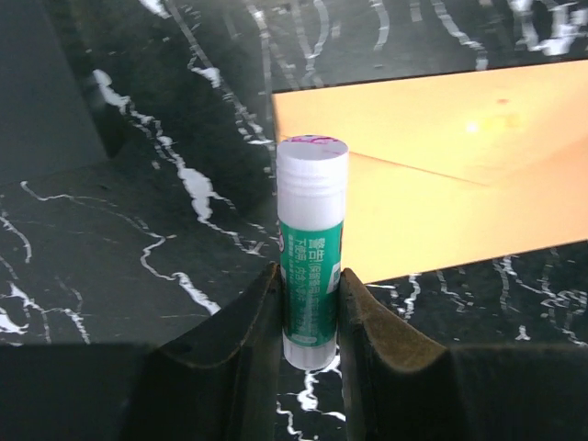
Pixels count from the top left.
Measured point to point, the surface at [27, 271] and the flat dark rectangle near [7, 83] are 95 mm apart.
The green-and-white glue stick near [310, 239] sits 111 mm from the camera.
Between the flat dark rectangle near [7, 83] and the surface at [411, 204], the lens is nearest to the flat dark rectangle near [7, 83].
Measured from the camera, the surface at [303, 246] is 113 mm away.
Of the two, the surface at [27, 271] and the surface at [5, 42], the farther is the surface at [27, 271].
